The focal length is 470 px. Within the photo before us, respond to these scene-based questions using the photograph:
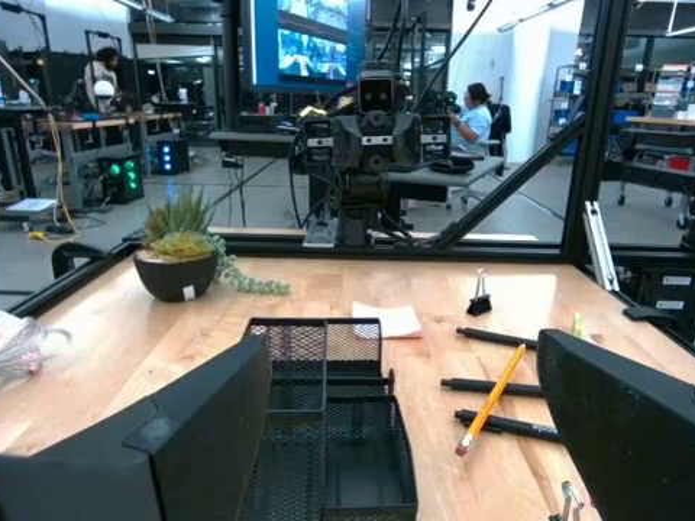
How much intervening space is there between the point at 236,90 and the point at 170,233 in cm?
90.7

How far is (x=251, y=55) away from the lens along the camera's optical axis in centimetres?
125.3

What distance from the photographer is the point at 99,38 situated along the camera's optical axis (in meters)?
4.73

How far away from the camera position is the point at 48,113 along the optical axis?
11.514 feet

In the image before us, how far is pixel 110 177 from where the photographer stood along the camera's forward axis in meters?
4.32

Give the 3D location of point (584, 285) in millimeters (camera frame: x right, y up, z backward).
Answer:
(338, -36, -659)

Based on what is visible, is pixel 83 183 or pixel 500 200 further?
pixel 83 183

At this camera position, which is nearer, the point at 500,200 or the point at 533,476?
the point at 533,476

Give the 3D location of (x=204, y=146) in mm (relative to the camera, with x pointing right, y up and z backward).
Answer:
(-1516, 1210, -5034)

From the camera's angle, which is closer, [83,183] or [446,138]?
[446,138]

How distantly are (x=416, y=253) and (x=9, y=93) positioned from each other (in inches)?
159.55

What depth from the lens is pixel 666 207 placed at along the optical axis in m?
4.40

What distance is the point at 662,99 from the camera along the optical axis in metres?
4.22

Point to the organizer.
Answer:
[330,420]

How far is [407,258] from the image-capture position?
75.0 centimetres

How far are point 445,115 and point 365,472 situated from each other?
42.2 centimetres

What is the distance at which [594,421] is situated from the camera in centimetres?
8.3

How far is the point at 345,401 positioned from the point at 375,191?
430 millimetres
